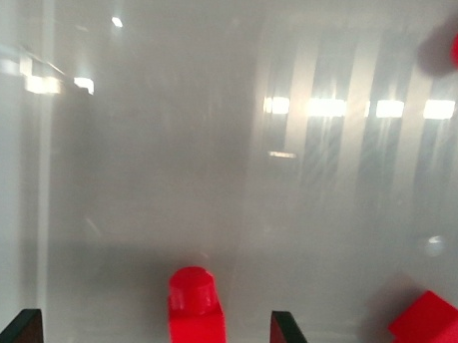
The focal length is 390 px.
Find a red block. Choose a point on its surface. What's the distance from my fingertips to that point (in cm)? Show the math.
Where the fingertips would meet: at (156, 333), depth ≈ 16.4 cm
Red block: at (197, 323), depth ≈ 21.0 cm
Forward = object depth - fingertip depth = 21.0 - 16.4 = 4.6 cm
Right of the fingertips ≈ 1.9 cm
Down from the fingertips ≈ 1.2 cm
Total distance = sqrt(forward^2 + right^2 + down^2) = sqrt(4.6^2 + 1.9^2 + 1.2^2) = 5.1 cm
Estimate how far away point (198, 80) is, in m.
0.222
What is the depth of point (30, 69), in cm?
21.9
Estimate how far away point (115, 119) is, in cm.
22.5
